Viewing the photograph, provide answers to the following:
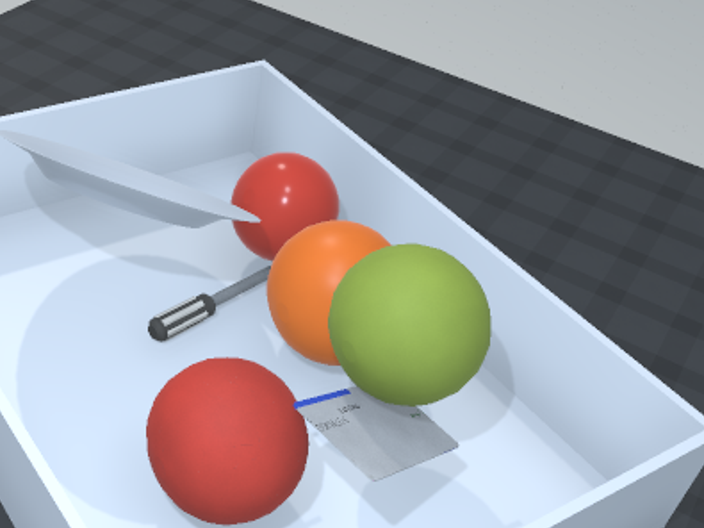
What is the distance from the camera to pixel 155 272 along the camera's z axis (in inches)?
25.23

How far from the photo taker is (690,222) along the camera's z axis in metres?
0.803

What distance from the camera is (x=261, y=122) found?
74.9cm

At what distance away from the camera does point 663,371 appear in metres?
0.658

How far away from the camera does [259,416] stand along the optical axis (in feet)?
1.493

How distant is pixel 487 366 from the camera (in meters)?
0.624

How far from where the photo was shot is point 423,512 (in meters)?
0.528

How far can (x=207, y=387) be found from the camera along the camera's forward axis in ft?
1.507

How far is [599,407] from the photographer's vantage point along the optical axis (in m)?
0.562
